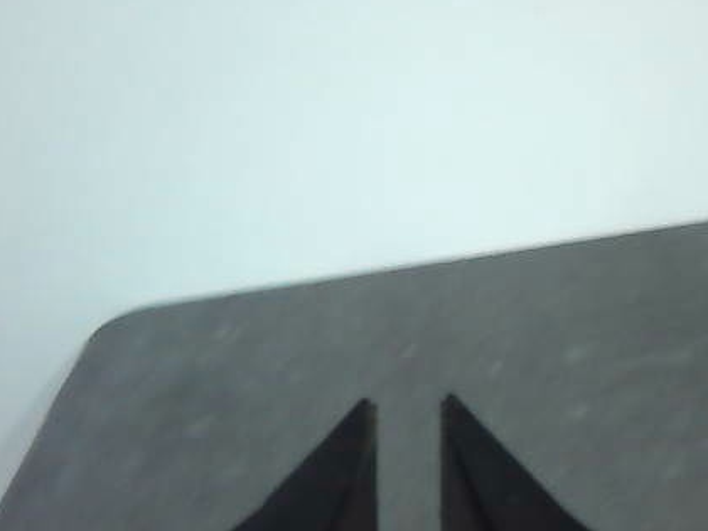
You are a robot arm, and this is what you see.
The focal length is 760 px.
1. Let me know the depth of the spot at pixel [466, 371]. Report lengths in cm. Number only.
61.3
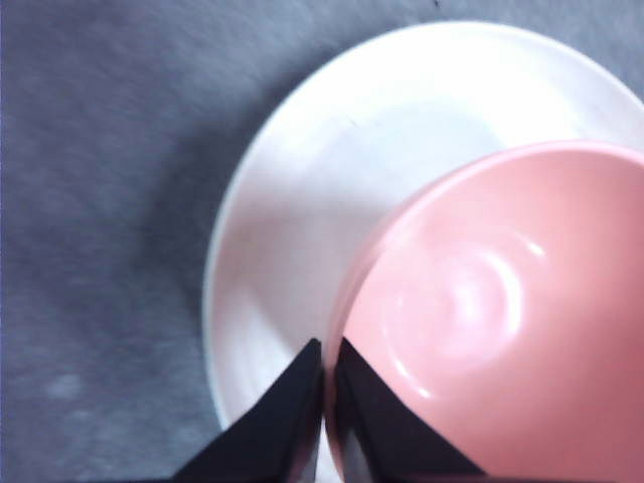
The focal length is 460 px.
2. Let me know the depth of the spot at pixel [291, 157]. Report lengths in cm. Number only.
15.8
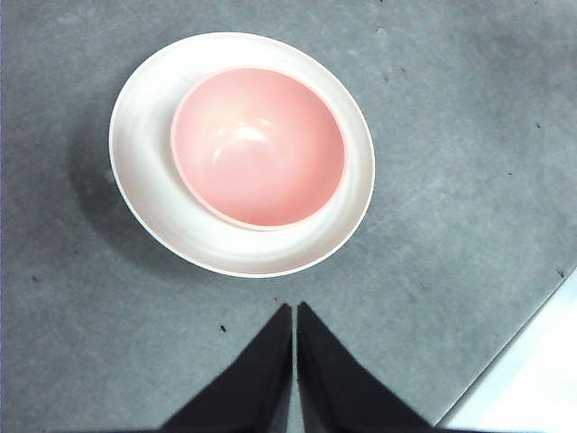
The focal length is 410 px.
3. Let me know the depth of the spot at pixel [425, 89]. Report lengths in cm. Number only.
41.3
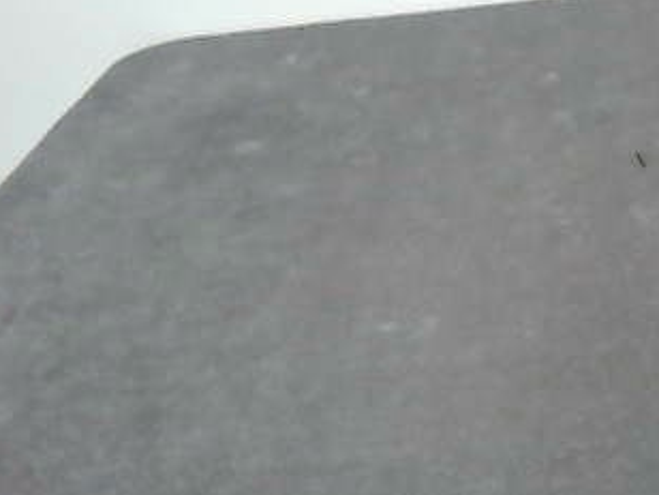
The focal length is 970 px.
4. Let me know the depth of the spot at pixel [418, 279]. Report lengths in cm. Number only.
39.7
